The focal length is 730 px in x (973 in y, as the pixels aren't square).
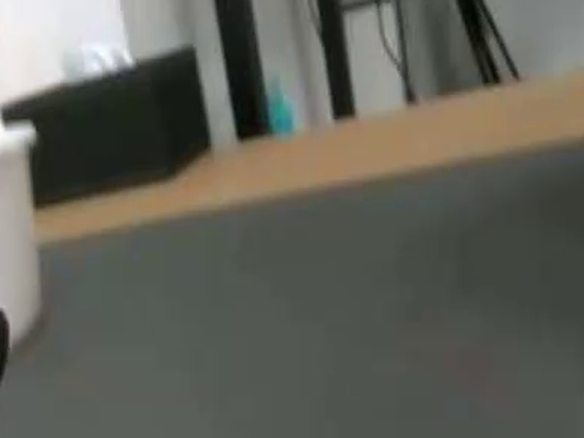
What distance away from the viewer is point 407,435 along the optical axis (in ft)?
0.986

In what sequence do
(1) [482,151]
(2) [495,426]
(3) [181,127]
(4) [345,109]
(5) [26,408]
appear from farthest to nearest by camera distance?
(4) [345,109] > (3) [181,127] > (1) [482,151] > (5) [26,408] > (2) [495,426]

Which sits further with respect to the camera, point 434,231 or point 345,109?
point 345,109

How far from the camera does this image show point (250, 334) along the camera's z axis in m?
0.415

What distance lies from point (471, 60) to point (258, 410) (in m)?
2.822

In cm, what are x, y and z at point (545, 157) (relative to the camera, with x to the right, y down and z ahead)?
(18.3, -3.2, 54.9)

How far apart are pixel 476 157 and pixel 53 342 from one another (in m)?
0.337

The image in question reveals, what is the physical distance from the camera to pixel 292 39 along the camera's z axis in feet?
5.107

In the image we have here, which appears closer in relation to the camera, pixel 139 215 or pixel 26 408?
pixel 26 408

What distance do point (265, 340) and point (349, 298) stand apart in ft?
0.175

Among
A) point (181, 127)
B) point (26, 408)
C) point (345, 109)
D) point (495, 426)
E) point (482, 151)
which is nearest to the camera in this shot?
point (495, 426)

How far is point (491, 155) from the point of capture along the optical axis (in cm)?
59.1

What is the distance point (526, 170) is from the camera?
538 mm

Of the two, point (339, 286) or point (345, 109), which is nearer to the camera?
point (339, 286)

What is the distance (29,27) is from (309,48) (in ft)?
2.517

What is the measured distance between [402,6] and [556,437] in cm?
194.0

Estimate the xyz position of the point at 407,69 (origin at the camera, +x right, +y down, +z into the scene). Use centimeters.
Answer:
(31.8, -30.6, 211.8)

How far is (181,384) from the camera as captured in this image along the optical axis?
1.260 ft

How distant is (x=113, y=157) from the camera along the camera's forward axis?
0.839 m

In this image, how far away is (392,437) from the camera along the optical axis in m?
0.302

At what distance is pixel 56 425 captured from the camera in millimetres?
379

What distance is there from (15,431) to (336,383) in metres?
0.175

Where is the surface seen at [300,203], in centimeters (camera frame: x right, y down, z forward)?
(0.7, -0.8, 61.3)
